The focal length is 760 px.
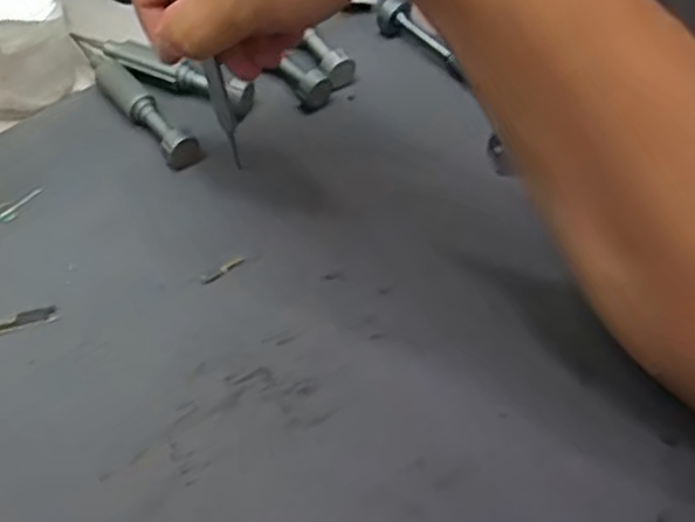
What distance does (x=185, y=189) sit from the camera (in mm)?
369

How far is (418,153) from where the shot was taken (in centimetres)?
38.9

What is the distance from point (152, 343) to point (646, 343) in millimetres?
189

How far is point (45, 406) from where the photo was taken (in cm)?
29.0

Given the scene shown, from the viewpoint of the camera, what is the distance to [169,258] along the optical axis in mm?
342

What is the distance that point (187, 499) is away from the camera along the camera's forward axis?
273mm

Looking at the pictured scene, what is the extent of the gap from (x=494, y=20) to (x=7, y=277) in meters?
0.224

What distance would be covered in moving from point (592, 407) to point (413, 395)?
72 mm

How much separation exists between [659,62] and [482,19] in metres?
0.052

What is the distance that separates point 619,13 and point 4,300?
25.5cm

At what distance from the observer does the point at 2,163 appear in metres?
0.369

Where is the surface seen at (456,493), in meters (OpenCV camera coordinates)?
(0.041, 0.089, 0.284)

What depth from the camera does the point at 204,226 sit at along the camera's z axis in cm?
35.5

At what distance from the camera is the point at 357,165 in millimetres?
386

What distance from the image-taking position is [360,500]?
278 millimetres

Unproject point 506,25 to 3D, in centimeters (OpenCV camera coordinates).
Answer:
(4.6, -6.8, 24.9)

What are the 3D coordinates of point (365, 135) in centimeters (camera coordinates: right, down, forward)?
(0.7, -6.0, 40.0)

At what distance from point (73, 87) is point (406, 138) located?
178 mm
